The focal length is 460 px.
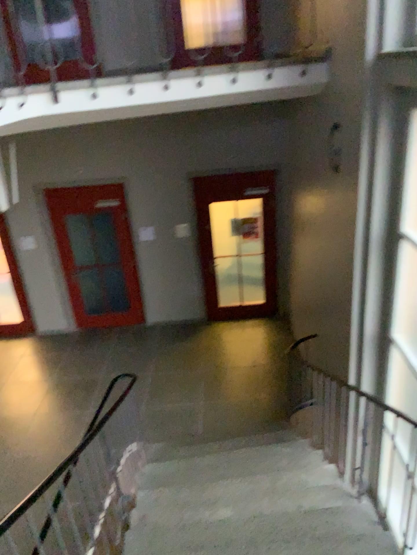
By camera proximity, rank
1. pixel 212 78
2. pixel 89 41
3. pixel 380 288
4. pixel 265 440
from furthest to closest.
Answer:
1. pixel 265 440
2. pixel 212 78
3. pixel 380 288
4. pixel 89 41

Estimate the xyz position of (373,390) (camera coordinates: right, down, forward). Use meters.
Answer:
(1.36, 0.97, 3.75)

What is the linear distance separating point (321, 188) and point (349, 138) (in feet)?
3.93

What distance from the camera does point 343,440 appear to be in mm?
3865

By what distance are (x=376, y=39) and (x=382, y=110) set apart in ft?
1.48

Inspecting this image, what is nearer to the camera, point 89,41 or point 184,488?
point 89,41

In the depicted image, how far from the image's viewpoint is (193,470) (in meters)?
4.02

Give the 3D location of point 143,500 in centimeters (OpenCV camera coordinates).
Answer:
(-49, 176, 353)

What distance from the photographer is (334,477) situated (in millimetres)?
3535

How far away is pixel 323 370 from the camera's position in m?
4.27

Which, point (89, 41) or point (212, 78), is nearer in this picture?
point (89, 41)

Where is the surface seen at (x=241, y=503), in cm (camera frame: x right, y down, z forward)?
(24, 165, 327)

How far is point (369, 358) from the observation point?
12.1 feet

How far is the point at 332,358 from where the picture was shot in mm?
4371

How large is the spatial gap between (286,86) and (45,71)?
1.94m

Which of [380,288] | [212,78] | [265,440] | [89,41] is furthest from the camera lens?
[265,440]

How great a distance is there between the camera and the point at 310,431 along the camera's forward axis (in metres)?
4.44

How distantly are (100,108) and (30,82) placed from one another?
0.51 m

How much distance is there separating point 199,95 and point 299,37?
3.01 ft

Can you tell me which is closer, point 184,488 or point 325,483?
point 325,483

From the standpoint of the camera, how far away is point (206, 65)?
3623mm

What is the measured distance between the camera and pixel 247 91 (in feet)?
12.8

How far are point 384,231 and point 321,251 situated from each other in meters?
1.47
